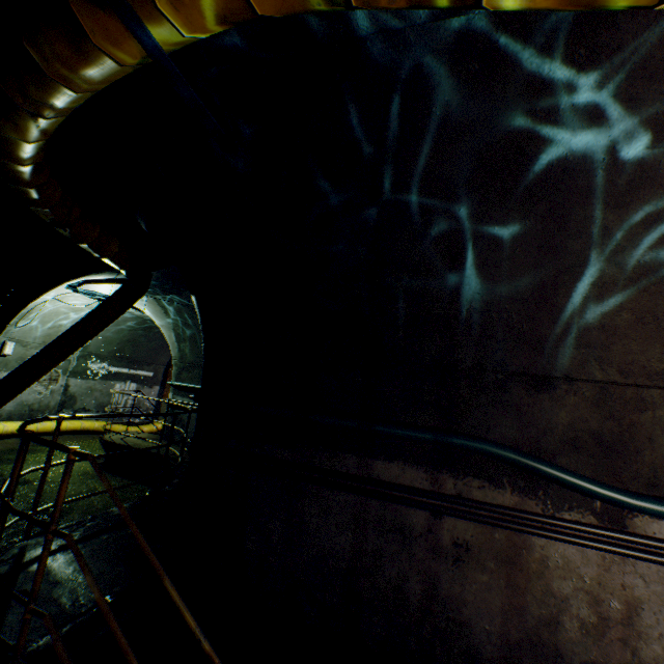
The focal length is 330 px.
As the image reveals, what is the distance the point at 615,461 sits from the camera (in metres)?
2.54

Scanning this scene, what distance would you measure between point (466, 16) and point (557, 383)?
2542mm

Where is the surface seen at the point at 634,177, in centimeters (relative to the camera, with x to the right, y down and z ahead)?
(193, -98, 212)

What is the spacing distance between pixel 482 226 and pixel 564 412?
163 cm

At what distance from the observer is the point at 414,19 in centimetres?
168

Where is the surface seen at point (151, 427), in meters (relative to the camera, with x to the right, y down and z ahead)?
(-7.54, 4.02, 13.91)

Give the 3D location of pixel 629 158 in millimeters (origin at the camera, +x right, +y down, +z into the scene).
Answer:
(1847, -1080, 2062)

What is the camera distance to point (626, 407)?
2555 mm

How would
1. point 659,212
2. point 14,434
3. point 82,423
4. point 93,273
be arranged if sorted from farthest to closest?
point 82,423 > point 14,434 > point 93,273 > point 659,212

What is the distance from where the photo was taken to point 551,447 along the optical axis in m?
2.67

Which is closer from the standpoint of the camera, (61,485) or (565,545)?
(61,485)

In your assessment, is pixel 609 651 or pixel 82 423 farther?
pixel 82 423

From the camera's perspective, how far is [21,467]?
259 cm

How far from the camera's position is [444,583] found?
8.87 feet

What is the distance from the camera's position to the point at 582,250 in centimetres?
243

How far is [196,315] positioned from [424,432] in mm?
7586

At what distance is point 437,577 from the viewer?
2727 millimetres

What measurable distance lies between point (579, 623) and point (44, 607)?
3.97 meters

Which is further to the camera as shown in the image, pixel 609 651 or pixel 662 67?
pixel 609 651

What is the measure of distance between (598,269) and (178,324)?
9404 millimetres

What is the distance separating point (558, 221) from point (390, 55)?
1.59 metres

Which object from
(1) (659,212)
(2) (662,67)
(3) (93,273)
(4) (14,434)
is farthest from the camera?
(4) (14,434)

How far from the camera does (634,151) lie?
2.04 metres
